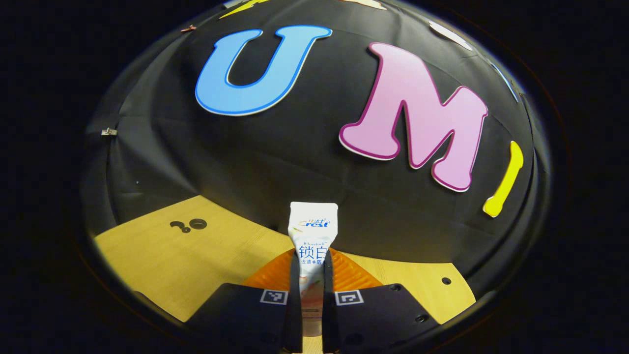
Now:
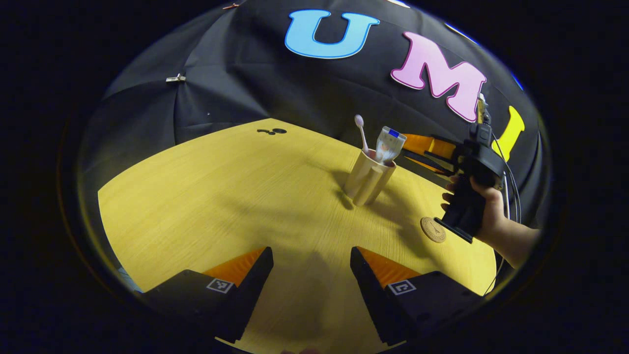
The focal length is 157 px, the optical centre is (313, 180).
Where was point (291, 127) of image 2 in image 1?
[215, 215]
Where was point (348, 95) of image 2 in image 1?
[273, 178]
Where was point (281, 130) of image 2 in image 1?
[201, 222]
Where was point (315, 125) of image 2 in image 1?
[241, 212]
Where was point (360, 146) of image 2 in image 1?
hidden
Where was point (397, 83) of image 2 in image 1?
[350, 153]
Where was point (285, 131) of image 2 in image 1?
[205, 223]
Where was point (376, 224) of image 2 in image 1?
out of view
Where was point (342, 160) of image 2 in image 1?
hidden
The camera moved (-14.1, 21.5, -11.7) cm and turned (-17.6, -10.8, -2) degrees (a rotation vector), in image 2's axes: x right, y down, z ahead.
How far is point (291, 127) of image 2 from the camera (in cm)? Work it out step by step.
Same point in image 1: (215, 215)
Lens distortion: too large to triangulate
Depth: about 59.7 cm
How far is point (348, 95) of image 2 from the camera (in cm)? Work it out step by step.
Same point in image 1: (273, 178)
Lens distortion: too large to triangulate
Depth: about 45.5 cm
